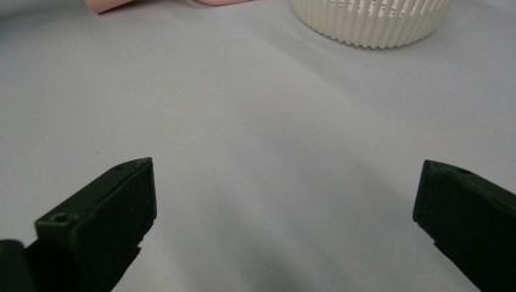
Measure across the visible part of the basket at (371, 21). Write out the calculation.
Actual size ~ 10.8 cm
Edge pixels: (307, 24), (437, 24)
Apparent size = 437 - 307 = 130 px
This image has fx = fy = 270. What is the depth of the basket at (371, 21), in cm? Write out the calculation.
Depth = focal length * actual size / apparent size = 270 * 10.8 / 130 = 22.4 cm
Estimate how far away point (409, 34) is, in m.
0.216
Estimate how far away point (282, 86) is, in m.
0.212
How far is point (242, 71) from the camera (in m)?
0.226
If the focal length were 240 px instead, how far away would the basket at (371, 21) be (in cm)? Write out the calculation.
Depth = focal length * actual size / apparent size = 240 * 10.8 / 130 = 19.9 cm
